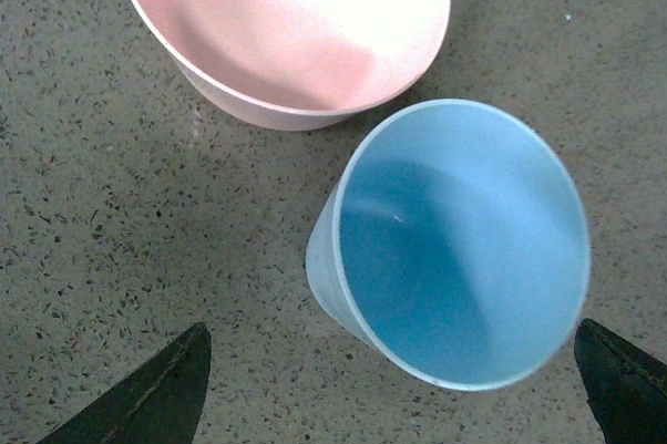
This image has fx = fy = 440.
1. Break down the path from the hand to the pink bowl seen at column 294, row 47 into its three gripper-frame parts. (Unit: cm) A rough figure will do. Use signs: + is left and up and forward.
(3, 4, 13)
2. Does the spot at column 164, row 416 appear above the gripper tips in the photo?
no
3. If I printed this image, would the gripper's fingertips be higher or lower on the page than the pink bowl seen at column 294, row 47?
lower
